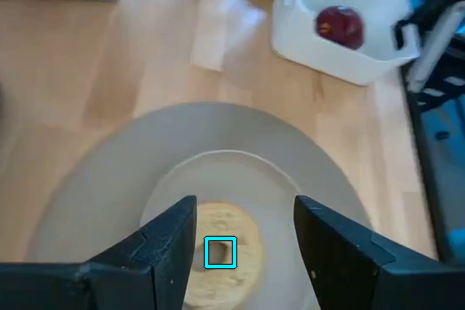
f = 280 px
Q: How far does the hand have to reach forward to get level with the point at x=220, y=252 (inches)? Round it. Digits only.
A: 5
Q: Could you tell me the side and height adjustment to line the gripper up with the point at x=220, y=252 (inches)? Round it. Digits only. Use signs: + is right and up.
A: 0, -5
